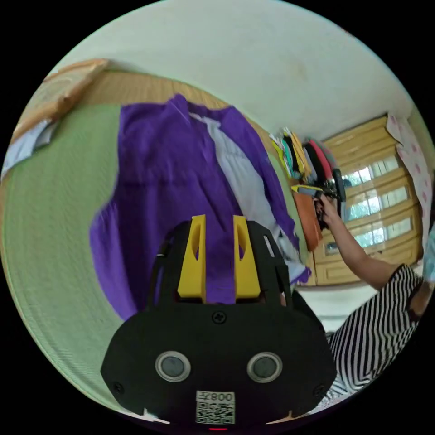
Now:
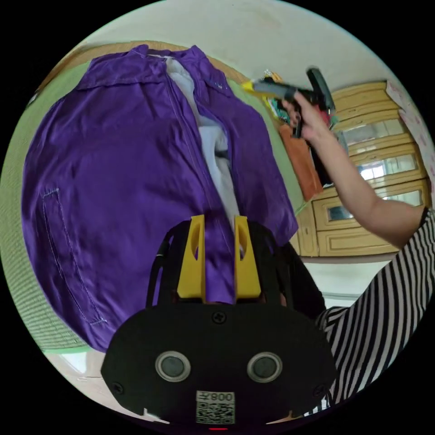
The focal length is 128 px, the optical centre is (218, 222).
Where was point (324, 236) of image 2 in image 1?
[322, 268]
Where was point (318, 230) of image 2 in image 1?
[316, 263]
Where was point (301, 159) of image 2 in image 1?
[307, 213]
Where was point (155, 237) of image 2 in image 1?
hidden
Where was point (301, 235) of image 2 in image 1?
hidden
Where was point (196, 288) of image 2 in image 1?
on the gripper
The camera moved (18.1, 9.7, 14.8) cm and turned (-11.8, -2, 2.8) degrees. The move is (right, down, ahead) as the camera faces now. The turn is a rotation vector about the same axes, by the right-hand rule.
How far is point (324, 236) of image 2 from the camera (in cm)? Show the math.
Same point in image 1: (322, 268)
Lens distortion: too large to triangulate
Depth by eye: about 125.5 cm
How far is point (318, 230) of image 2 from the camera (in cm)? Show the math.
Same point in image 1: (316, 263)
Lens distortion: too large to triangulate
Depth by eye: about 129.4 cm
